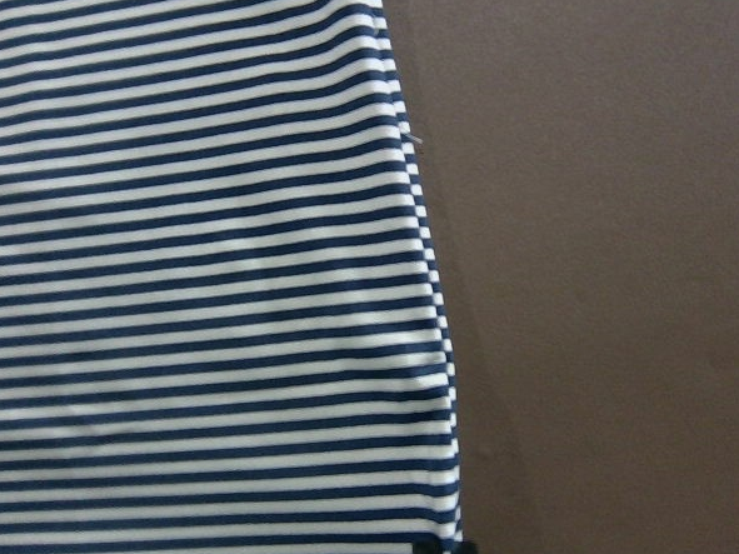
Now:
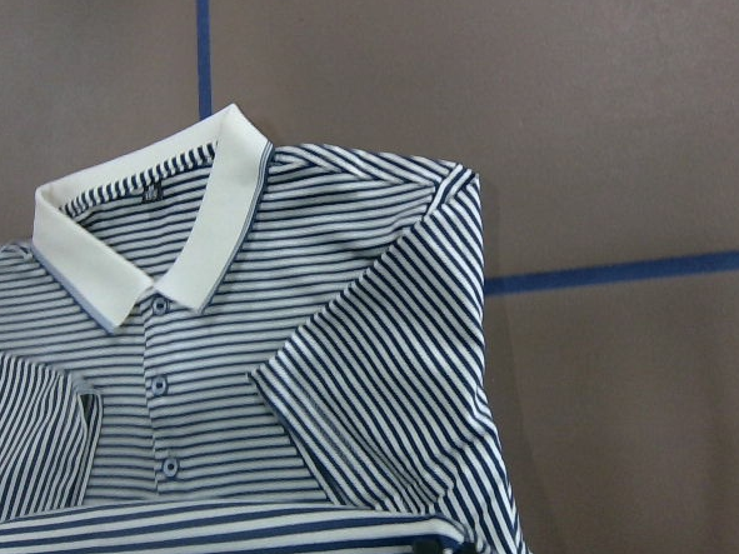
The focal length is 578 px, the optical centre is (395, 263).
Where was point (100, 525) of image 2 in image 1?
out of view
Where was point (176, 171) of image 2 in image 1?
out of view
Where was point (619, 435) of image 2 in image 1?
out of view
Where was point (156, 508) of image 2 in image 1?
out of view
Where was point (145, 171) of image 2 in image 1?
out of view
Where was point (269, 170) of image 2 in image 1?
out of view
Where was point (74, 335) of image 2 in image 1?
out of view
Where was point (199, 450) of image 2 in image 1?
out of view
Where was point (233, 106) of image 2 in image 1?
out of view
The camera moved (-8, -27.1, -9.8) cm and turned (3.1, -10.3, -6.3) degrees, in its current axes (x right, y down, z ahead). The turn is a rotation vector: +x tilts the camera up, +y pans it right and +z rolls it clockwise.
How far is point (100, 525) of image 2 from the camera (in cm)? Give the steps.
Same point in image 1: out of view, so can't triangulate
Depth by eye ≈ 23.4 cm
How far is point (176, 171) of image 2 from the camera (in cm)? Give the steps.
Same point in image 1: out of view, so can't triangulate
Depth by eye ≈ 37.8 cm
